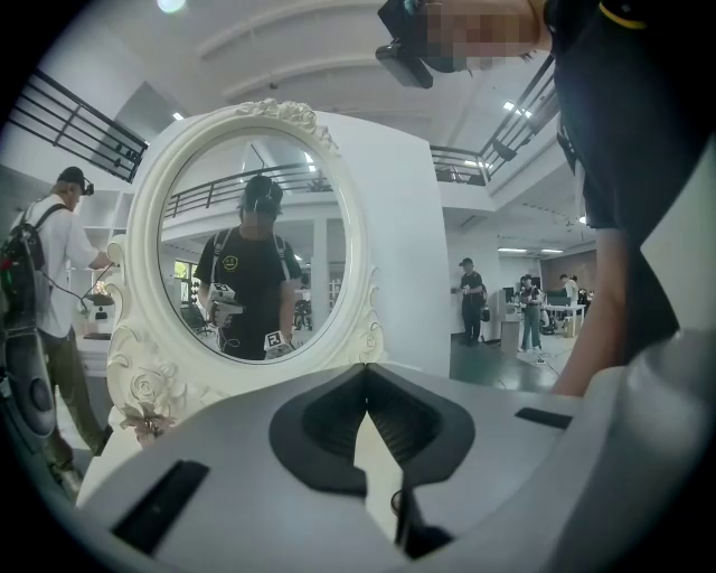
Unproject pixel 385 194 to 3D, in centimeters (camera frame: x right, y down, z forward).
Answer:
(14.1, -47.0, 83.3)

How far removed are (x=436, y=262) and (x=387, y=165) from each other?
0.620 m

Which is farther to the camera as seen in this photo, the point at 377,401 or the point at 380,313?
the point at 380,313

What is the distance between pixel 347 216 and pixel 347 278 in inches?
7.72

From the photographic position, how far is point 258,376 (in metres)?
0.286

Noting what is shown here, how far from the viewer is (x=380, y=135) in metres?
0.854

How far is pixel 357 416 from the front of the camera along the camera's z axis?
0.089 meters

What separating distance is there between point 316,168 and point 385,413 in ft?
1.919

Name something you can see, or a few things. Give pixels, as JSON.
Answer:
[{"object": "mirror", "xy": [257, 257]}]

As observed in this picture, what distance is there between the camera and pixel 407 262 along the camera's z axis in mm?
836

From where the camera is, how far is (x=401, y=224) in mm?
841

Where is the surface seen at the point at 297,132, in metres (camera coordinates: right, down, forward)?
(-0.175, -0.426, 0.370)

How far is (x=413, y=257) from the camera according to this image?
2.772 ft

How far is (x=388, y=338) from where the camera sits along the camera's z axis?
2.584 feet

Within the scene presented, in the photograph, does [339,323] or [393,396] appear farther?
[339,323]

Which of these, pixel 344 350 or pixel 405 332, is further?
pixel 405 332

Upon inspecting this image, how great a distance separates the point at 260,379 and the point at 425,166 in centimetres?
126.7

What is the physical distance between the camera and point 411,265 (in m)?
0.839
